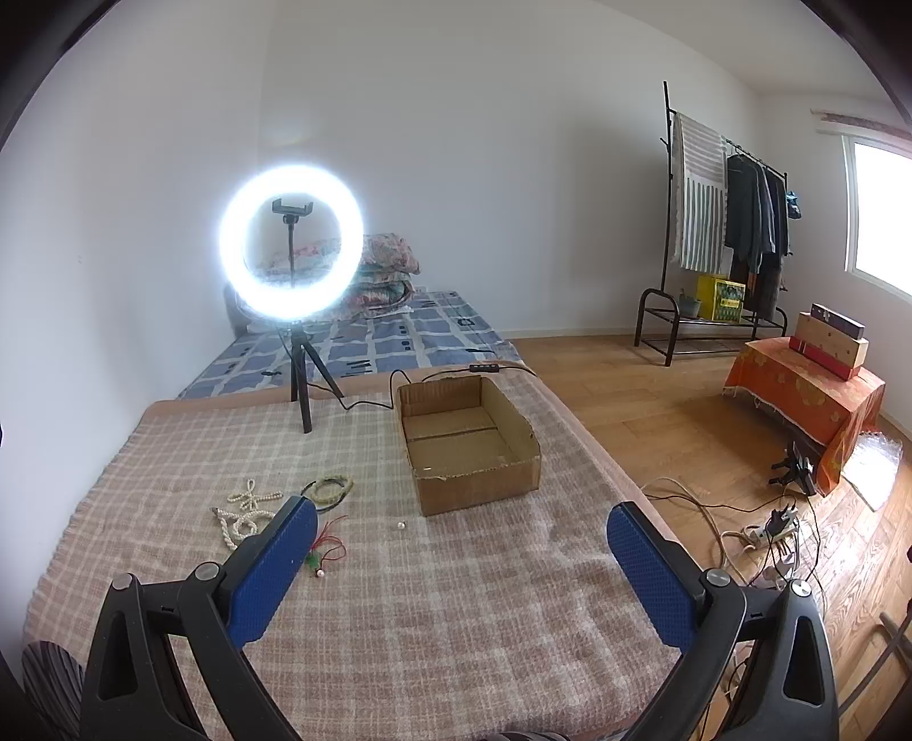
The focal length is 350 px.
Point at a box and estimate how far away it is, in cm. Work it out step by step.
Location: (467, 444)
Edges: (407, 452), (531, 424)
Size in pixels = √((531 - 407)² + (452 - 424)²) = 127 px
True size ≈ 19.3 cm
Depth = focal length × true size / size in pixels = 350 × 19.3 / 127 = 53.2 cm
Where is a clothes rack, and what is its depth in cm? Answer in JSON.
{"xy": [669, 209], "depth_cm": 147.2}
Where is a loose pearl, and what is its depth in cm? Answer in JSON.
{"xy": [402, 525], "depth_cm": 40.8}
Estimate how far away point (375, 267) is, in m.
1.227
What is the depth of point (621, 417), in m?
1.250
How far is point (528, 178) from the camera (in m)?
1.613
